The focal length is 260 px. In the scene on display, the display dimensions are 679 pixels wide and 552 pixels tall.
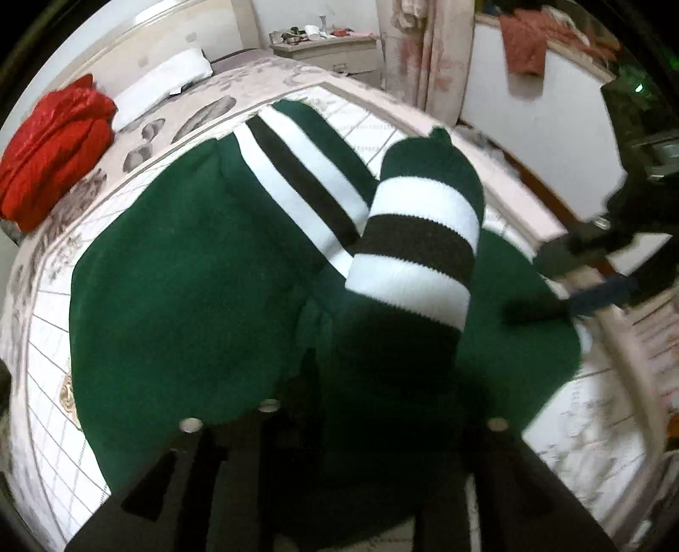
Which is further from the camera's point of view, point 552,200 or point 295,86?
point 552,200

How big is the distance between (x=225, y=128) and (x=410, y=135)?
31.8 centimetres

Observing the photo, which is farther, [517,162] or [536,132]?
[517,162]

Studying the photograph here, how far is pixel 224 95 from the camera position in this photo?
0.48 m

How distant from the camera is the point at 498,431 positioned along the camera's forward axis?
0.199 feet

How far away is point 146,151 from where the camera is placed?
0.41m

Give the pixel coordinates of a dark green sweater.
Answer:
(191, 289)

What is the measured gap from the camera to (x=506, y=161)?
94.3cm

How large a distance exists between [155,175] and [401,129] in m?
0.41

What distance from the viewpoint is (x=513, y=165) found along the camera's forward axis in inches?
36.60

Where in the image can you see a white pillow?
(166, 81)

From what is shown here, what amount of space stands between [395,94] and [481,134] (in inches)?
21.18

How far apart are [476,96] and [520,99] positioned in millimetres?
223

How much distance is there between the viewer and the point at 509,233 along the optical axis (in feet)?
0.69

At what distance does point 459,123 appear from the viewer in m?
1.02

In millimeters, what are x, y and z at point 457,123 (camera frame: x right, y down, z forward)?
(593, -834, 1026)

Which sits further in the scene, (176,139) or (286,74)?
(286,74)

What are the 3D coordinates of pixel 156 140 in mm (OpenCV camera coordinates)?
(-437, -350, 424)

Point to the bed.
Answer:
[47, 353]

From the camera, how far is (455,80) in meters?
0.78

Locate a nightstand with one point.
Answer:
[327,47]
